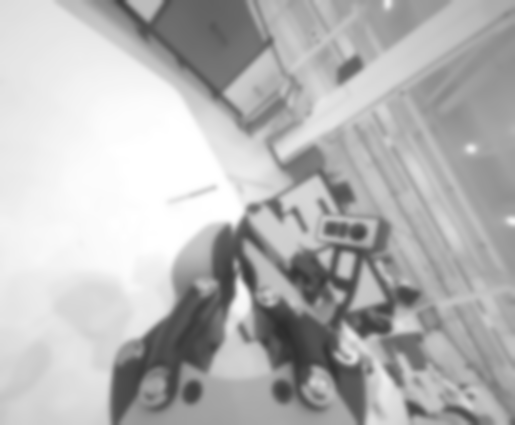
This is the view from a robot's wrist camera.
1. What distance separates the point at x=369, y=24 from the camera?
approx. 4181 mm
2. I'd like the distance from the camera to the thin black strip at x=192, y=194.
approx. 396 mm
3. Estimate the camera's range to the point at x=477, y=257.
approx. 3690 mm
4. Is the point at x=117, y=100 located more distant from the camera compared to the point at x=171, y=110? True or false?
false
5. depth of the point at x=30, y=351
approx. 118 mm
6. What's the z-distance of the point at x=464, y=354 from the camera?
approx. 3863 mm
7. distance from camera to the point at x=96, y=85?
approx. 319 mm
